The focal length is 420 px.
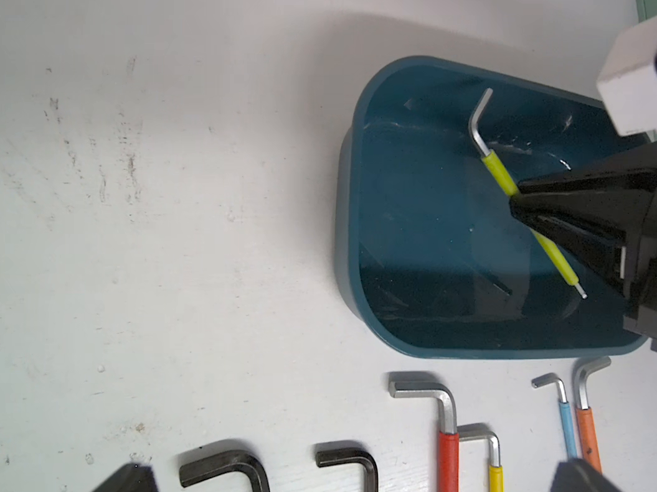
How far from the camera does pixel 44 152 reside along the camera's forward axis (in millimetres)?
245

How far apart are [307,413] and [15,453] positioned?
15.5 cm

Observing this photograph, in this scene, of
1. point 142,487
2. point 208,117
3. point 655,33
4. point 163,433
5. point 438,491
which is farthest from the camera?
point 438,491

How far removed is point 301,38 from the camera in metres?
0.293

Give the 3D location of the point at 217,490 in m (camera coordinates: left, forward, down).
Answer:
(0.065, 0.256, 0.137)

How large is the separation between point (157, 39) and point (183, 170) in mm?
78

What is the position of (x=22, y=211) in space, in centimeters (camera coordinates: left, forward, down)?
(16.5, 23.9, -1.8)

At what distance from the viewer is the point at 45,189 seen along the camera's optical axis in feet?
0.798

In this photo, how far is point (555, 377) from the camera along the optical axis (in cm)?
33.1

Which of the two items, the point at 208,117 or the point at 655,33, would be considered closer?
the point at 655,33

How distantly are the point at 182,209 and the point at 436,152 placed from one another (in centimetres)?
18.2

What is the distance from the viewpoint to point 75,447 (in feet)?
0.781

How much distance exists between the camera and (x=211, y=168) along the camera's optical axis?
0.883ft

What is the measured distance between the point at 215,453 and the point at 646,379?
1.221 ft

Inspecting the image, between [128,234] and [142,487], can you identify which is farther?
[128,234]

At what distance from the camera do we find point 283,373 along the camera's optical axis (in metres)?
0.272

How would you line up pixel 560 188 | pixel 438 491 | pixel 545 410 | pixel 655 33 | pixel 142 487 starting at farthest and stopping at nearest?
pixel 545 410
pixel 438 491
pixel 560 188
pixel 655 33
pixel 142 487

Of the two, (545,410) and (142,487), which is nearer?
(142,487)

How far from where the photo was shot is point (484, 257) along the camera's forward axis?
0.318m

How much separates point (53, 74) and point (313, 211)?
166 millimetres

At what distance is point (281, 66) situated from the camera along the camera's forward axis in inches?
11.31

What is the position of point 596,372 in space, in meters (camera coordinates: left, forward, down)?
(-0.231, 0.346, 0.102)

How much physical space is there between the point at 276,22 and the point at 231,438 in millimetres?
256
